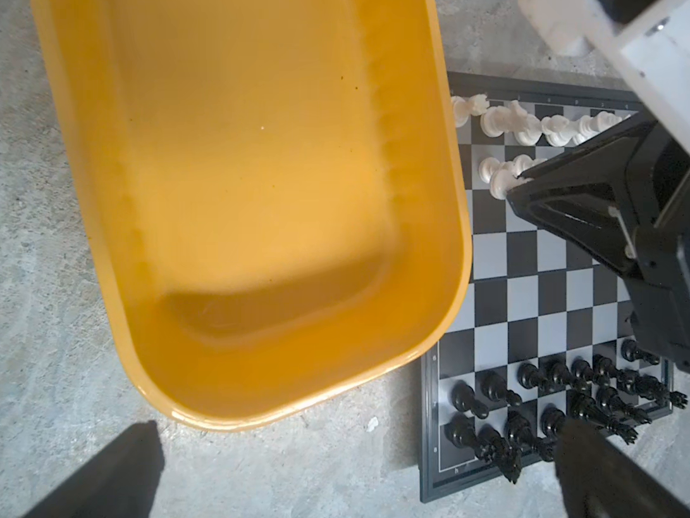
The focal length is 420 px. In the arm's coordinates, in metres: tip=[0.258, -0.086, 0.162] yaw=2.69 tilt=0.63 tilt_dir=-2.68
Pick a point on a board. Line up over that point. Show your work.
Board: at (546, 306)
Going straight down, the gripper lands at: (240, 304)
Gap right in the image ≈ 0.208 m
Gap up in the image ≈ -0.016 m
Image right, in the arm's axes = (cos(yaw), sin(yaw)) = (cos(2.69), sin(2.69)) = (-0.900, 0.436)
Image up, in the arm's axes = (-sin(yaw), cos(yaw)) = (-0.436, -0.900)
Move = gap right × image right + gap up × image up = 0.208 × (-0.900, 0.436) + (-0.016) × (-0.436, -0.900) = (-0.180, 0.105) m
Target = tip + move = (0.258, -0.086) + (-0.180, 0.105) = (0.078, 0.019) m
Distance to move = √((-0.180)² + 0.105²) = 0.208 m
Lined up to begin with (within 0.02 m)? 0.208 ≥ 0.02, so no
